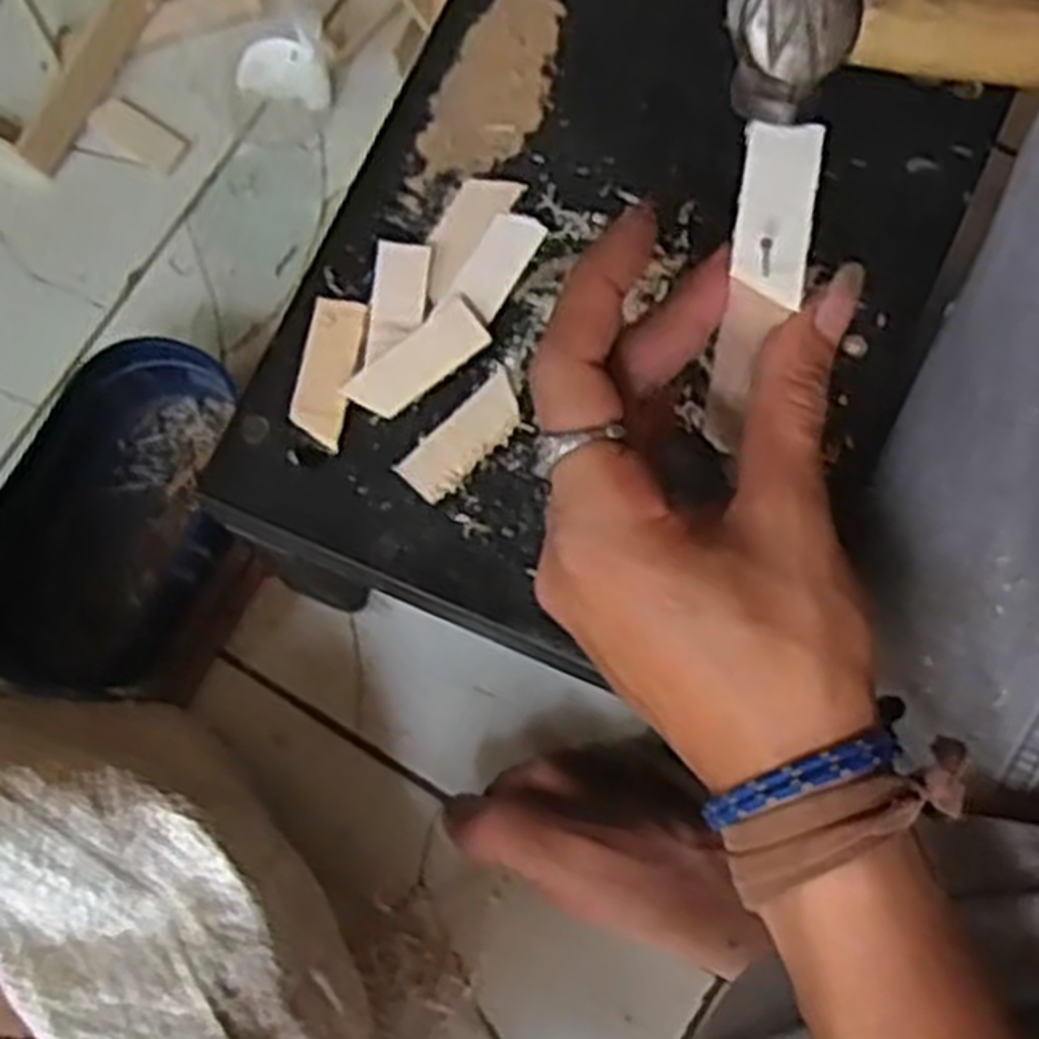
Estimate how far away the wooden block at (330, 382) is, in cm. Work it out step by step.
Opposite edges: (344, 301), (310, 440)
Physical size ≈ 4.9 cm
Apparent size = √((344 − 310)² + (440 − 301)²) = 143 px
Focal length ≈ 1180 px
Depth = focal length × physical size / apparent size = 1180 × 4.9 / 143 = 40.4 cm
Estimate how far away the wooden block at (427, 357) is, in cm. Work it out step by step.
Opposite edges: (357, 407), (473, 311)
Physical size ≈ 5.1 cm
Apparent size = √((473 − 357)² + (407 − 311)²) = 151 px
Depth = focal length × physical size / apparent size = 1180 × 5.1 / 151 = 39.9 cm
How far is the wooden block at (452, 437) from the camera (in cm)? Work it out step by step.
Opposite edges: (412, 489), (515, 390)
Physical size ≈ 4.9 cm
Apparent size = √((515 − 412)² + (489 − 390)²) = 143 px
Depth = focal length × physical size / apparent size = 1180 × 4.9 / 143 = 40.4 cm
